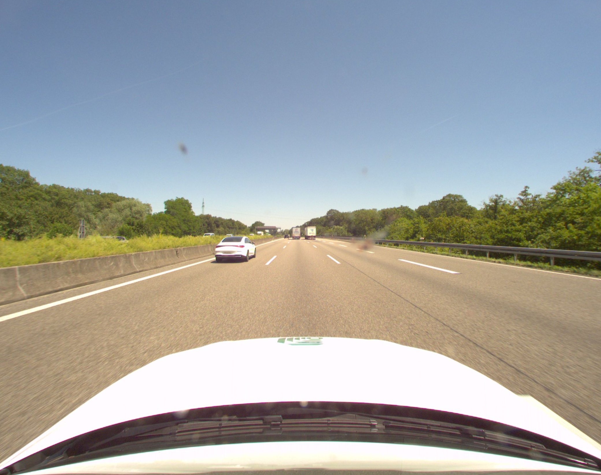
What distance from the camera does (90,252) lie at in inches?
392

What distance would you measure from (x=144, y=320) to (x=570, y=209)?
19.5 m

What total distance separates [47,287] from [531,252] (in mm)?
18097

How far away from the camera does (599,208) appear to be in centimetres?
1300

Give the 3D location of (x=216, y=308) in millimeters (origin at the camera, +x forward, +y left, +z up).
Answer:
(5835, 1748, -1458)

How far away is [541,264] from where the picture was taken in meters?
12.3

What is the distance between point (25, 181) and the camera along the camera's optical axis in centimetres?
7601

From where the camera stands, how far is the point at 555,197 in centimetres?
1658

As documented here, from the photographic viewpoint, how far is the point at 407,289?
7.61 metres

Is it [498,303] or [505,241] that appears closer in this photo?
[498,303]

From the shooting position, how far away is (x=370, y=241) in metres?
47.8

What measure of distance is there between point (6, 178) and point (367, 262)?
99.0m

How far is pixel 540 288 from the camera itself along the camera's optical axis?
760 centimetres

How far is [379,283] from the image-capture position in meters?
8.50

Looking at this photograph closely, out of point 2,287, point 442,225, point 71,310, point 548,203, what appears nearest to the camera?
point 71,310

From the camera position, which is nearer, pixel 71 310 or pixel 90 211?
pixel 71 310

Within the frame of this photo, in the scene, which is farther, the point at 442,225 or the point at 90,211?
the point at 90,211

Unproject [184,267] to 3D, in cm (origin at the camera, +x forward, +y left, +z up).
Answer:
(1347, 558, -142)

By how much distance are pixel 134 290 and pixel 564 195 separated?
22.2m

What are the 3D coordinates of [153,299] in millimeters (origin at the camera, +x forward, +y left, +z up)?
(6743, 3560, -1476)

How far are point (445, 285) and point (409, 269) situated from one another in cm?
375

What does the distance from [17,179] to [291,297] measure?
103558 millimetres

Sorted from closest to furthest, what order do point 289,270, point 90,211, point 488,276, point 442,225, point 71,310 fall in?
point 71,310
point 488,276
point 289,270
point 442,225
point 90,211
